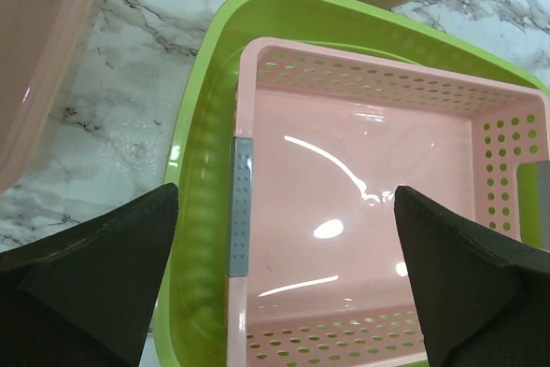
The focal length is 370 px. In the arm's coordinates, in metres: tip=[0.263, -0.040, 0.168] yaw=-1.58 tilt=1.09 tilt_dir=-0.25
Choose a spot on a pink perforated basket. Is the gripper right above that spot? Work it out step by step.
Pink perforated basket: pixel (337, 128)
Spot straight below the gripper: (240, 198)
Offset right in the picture: about 0.111 m
Offset up in the picture: about 0.067 m
Picture right, in the arm's axes = (cos(yaw), sin(yaw)) = (cos(-1.58), sin(-1.58)) = (-0.009, -1.000)
Picture up, in the arm's axes = (-sin(yaw), cos(yaw)) = (1.000, -0.009)
Move = offset right * picture right + offset up * picture up = 0.111 * (-0.009, -1.000) + 0.067 * (1.000, -0.009) = (0.066, -0.112) m
New position = tip + move = (0.263, -0.040) + (0.066, -0.112) = (0.329, -0.152) m
Length of the move = sqrt(0.066^2 + (-0.112)^2) = 0.130 m
Lined up (within 0.02 m)? 0.130 >= 0.02, so no
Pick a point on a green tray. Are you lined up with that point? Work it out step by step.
Green tray: pixel (283, 9)
Spot straight below the gripper: (240, 198)
Offset right in the picture: about 0.031 m
Offset up in the picture: about 0.132 m
Picture right, in the arm's axes = (cos(yaw), sin(yaw)) = (cos(-1.58), sin(-1.58)) = (-0.009, -1.000)
Picture up, in the arm's axes = (-sin(yaw), cos(yaw)) = (1.000, -0.009)
Move = offset right * picture right + offset up * picture up = 0.031 * (-0.009, -1.000) + 0.132 * (1.000, -0.009) = (0.132, -0.032) m
New position = tip + move = (0.263, -0.040) + (0.132, -0.032) = (0.395, -0.072) m
Length of the move = sqrt(0.132^2 + (-0.032)^2) = 0.136 m
Lined up (within 0.02 m)? 0.136 >= 0.02, so no
